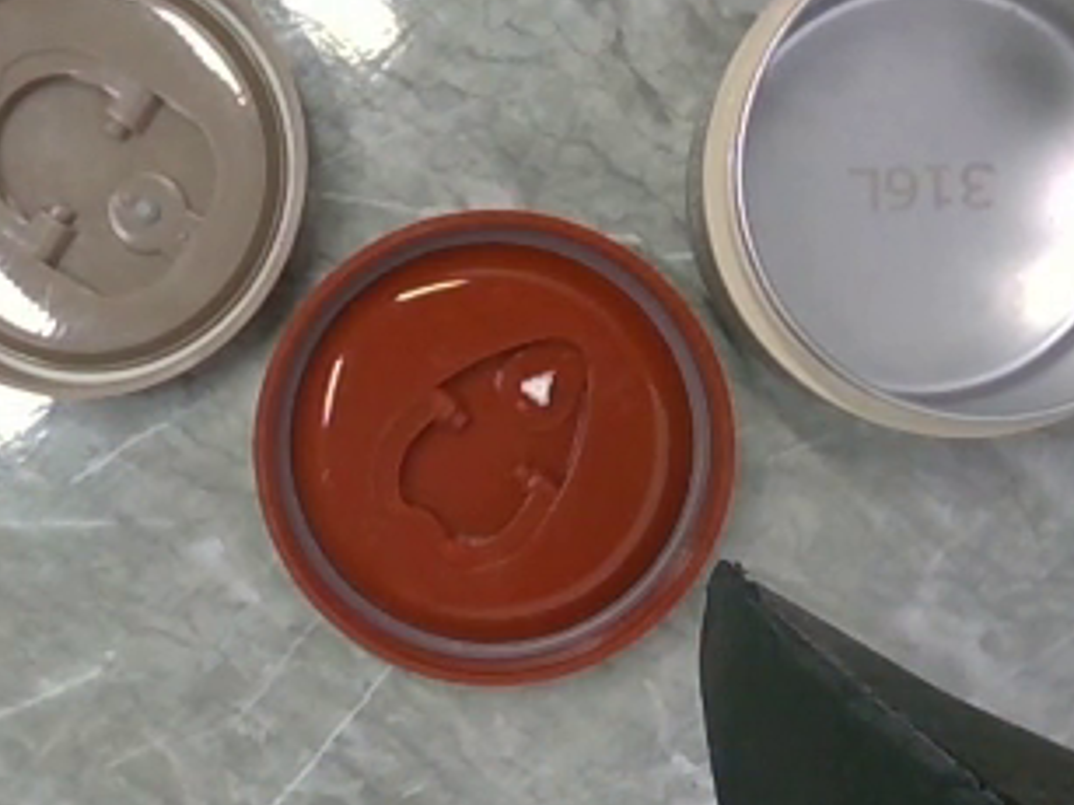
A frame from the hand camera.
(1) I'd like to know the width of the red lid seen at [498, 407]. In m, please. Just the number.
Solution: 0.118
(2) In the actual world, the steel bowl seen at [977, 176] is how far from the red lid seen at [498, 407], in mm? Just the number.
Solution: 130
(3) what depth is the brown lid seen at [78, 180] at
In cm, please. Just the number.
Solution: 35.5
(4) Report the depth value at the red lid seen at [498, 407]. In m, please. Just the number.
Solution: 0.349
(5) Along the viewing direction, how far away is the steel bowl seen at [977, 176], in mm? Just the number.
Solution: 335
